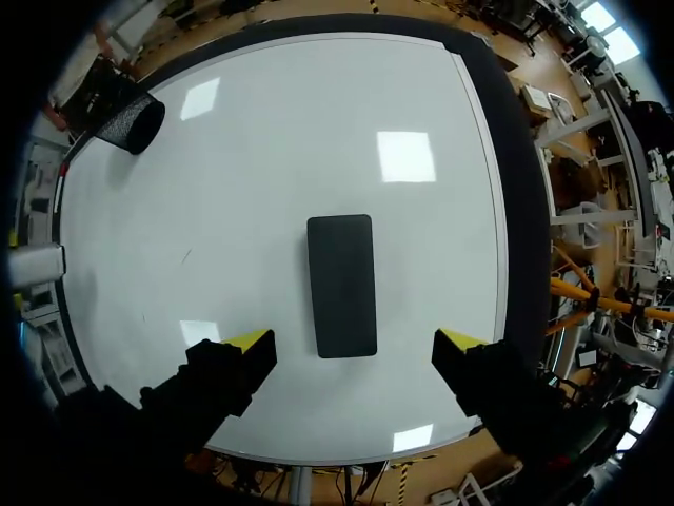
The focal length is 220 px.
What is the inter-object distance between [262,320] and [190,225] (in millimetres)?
125

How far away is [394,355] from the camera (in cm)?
20.4

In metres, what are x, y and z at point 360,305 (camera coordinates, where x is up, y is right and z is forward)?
(-0.038, 0.008, 0.158)

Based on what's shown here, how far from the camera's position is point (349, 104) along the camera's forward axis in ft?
0.617

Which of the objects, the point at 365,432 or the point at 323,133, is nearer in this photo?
the point at 323,133

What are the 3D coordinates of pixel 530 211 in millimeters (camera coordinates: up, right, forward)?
(53, 229, 209)

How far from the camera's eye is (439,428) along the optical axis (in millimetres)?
215

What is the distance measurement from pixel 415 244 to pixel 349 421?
0.215 metres

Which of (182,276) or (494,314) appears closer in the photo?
(182,276)

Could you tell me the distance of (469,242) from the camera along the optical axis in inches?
7.93

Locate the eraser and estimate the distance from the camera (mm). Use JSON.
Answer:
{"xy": [342, 286], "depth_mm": 157}

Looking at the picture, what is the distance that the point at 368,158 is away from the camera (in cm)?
19.2

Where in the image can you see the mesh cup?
[124, 118]

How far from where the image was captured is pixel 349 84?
18.7 cm

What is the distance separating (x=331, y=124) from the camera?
0.188 meters

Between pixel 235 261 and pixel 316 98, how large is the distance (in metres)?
0.182

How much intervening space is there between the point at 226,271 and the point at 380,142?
19.2 cm

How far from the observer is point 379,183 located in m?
0.194
